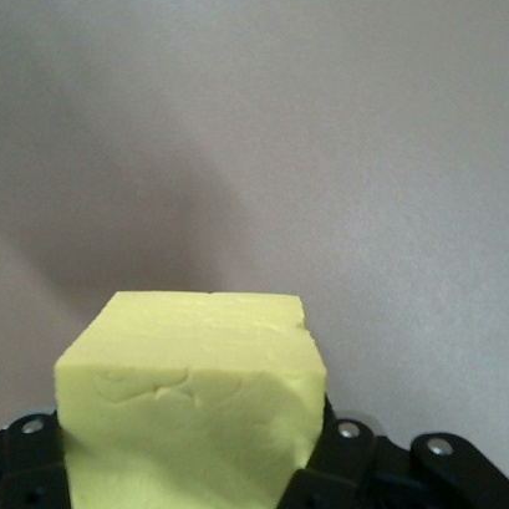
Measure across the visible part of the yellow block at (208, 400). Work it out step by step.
True size ≈ 6.3 cm
Opposite edges: (57, 400), (322, 400)
Size in pixels = 322 − 57 = 265 px
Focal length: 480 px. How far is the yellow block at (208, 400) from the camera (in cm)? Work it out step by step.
Distance from the camera = focal length × true size ÷ size in pixels = 480 × 6.3 ÷ 265 = 11.4 cm
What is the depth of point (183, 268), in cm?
23.2
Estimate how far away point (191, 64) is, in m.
0.22
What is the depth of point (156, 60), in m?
0.22
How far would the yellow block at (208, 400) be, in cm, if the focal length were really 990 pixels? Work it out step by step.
Distance from the camera = focal length × true size ÷ size in pixels = 990 × 6.3 ÷ 265 = 23.5 cm
